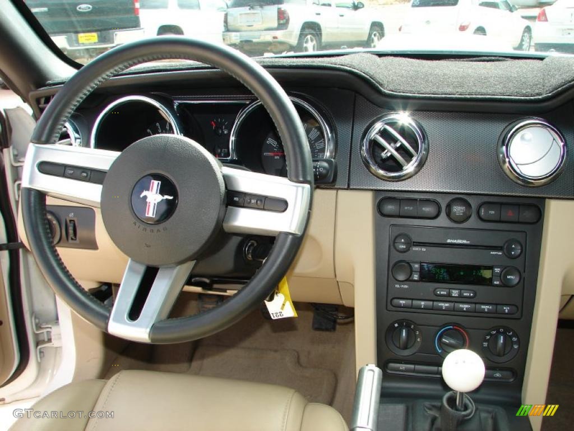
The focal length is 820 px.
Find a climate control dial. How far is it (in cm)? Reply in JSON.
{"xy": [403, 338], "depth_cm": 129.7}
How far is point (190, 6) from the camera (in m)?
1.466
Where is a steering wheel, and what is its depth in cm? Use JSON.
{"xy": [165, 199], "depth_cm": 102.0}
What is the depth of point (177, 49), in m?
1.016
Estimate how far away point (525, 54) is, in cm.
145.1
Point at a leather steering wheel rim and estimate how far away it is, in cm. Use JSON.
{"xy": [294, 174], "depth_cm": 101.1}
